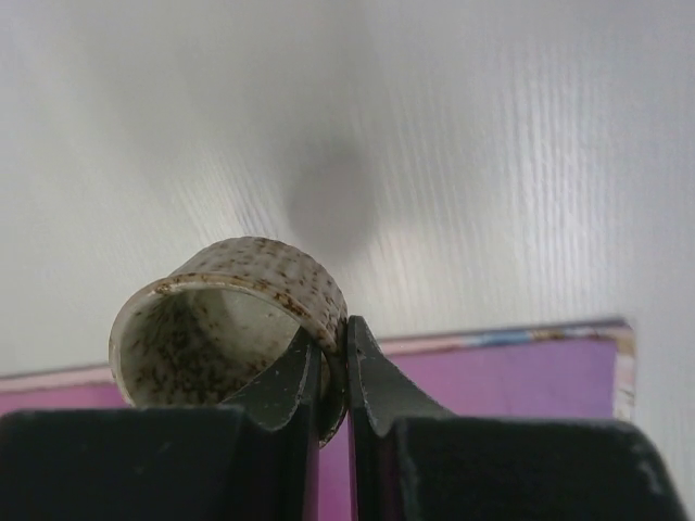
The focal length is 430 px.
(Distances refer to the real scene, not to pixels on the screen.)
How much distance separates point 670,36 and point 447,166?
0.08 metres

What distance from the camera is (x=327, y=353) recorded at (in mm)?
107

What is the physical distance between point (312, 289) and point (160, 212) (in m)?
0.12

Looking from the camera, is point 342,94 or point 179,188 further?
point 179,188

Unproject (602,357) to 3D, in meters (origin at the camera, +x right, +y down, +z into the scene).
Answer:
(0.121, 0.045, 0.201)

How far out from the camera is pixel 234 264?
11.7 centimetres

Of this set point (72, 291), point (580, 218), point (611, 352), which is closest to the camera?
point (580, 218)

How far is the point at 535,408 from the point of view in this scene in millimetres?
220

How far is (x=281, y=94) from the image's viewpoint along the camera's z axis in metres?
0.17

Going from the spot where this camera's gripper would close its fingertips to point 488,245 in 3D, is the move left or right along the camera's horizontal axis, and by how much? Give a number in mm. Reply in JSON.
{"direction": "right", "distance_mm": 66}

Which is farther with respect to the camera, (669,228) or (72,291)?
(72,291)

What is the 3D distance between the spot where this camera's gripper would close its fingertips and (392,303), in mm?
64

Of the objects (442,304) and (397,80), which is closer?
(397,80)

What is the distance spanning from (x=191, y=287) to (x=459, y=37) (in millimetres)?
128

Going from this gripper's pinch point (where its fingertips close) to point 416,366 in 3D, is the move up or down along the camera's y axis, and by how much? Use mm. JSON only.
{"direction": "down", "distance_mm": 33}

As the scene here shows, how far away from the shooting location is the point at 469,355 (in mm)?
213

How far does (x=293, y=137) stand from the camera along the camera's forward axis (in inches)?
7.11

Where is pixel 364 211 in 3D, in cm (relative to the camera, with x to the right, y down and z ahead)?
(0.8, -2.4, 19.0)

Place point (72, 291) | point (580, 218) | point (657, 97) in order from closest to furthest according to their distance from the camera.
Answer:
point (657, 97)
point (580, 218)
point (72, 291)

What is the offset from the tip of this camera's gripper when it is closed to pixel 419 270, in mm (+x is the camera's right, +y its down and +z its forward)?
(37, -17, 49)

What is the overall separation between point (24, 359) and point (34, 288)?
0.06 metres

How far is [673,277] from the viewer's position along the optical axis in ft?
0.59

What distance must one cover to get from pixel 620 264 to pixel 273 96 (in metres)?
0.16

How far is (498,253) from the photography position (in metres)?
0.19

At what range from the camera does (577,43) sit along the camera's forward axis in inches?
5.84

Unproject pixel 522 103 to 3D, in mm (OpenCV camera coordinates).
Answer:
(66, -61, 160)
